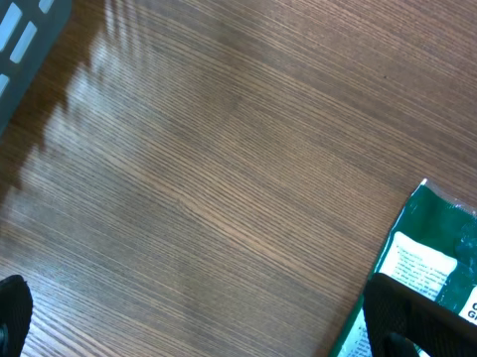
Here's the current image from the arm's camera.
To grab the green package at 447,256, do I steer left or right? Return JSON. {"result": "right"}
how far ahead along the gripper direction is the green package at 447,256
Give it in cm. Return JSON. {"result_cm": 13.0}
